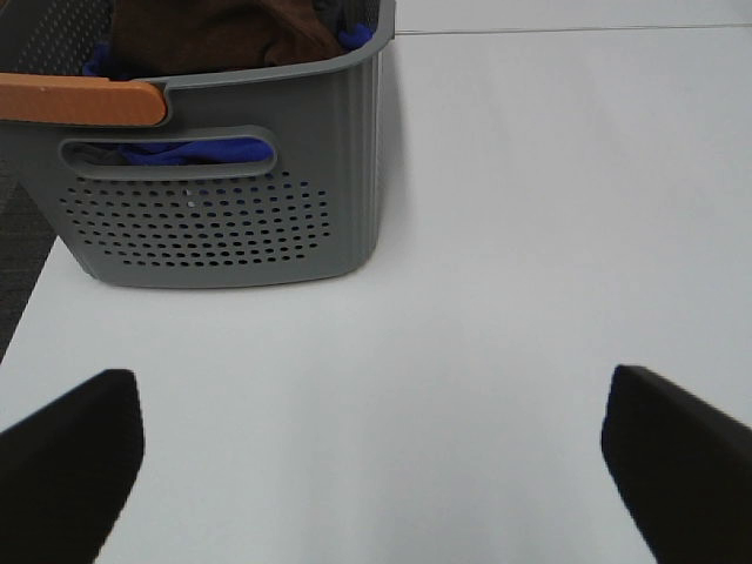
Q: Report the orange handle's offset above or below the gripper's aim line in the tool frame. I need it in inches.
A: up: 1.6
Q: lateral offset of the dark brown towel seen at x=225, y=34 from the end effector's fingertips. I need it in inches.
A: left: 4.6
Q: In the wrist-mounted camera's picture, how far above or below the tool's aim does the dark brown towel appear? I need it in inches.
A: up: 2.9
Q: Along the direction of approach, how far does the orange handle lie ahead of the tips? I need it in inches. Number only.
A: 8.2
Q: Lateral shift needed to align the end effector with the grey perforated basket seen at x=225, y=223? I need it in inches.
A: left: 3.8
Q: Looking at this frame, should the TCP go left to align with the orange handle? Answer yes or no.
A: yes
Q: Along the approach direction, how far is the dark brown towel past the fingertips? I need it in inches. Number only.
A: 16.4
